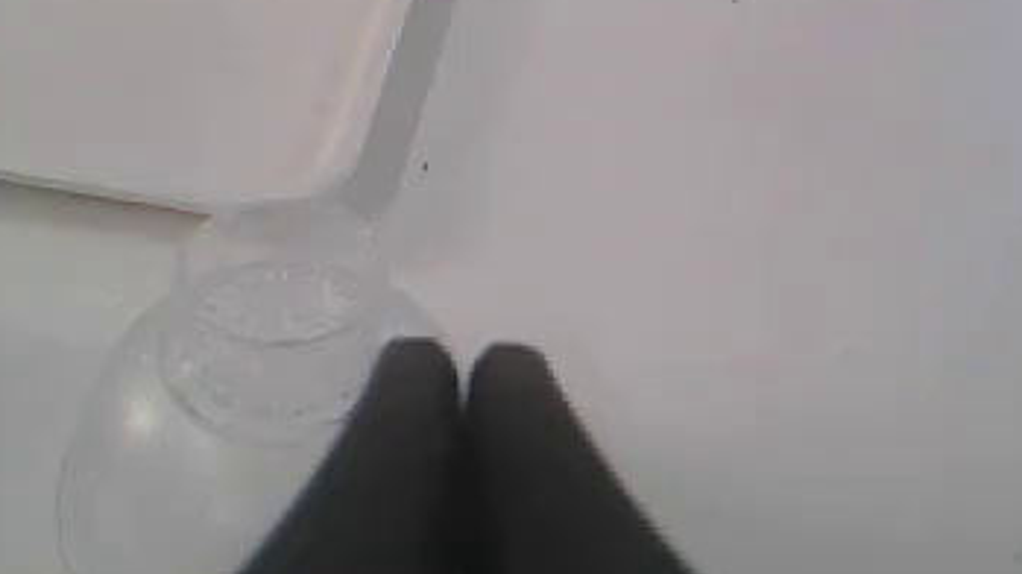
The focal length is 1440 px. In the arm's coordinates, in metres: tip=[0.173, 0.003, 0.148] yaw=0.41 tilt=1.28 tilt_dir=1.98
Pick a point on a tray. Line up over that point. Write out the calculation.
Tray: at (74, 4)
Going straight down, the gripper lands: below the image
Offset right in the image ≈ -0.118 m
Offset up in the image ≈ 0.314 m
Image right, in the arm's axes = (cos(yaw), sin(yaw)) = (cos(0.41), sin(0.41)) = (0.917, 0.399)
Image up, in the arm's axes = (-sin(yaw), cos(yaw)) = (-0.399, 0.917)
Move = offset right · image right + offset up · image up = -0.118 · (0.917, 0.399) + 0.314 · (-0.399, 0.917) = (-0.233, 0.241) m
Goal = tip + move = (0.173, 0.003) + (-0.233, 0.241) = (-0.060, 0.244) m
Distance to move = √((-0.233)² + 0.241²) = 0.335 m
Lined up before the move (within 0.02 m)? 0.335 ≥ 0.02, so no
